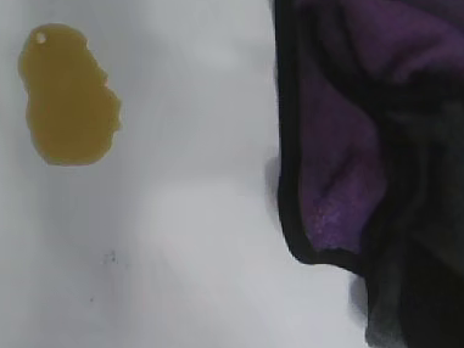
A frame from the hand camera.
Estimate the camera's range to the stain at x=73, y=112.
about 0.310 meters
